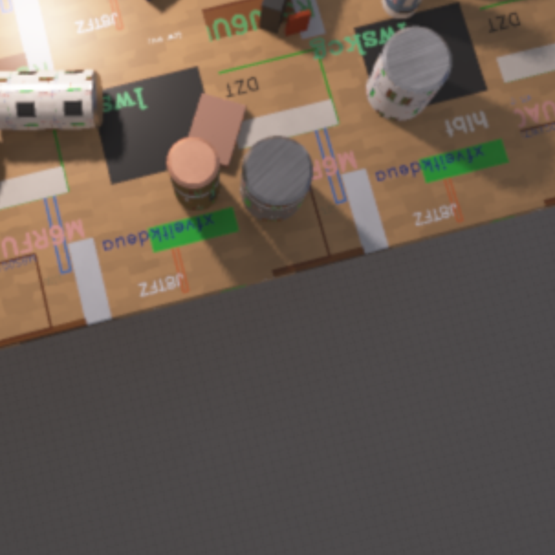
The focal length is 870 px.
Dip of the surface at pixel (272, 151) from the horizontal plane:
1 deg
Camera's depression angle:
83 deg
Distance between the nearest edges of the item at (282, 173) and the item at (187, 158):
23 mm
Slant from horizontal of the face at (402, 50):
0 deg
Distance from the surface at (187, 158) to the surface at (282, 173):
100 mm
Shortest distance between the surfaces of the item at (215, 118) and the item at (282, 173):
20 mm
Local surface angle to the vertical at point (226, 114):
90 deg
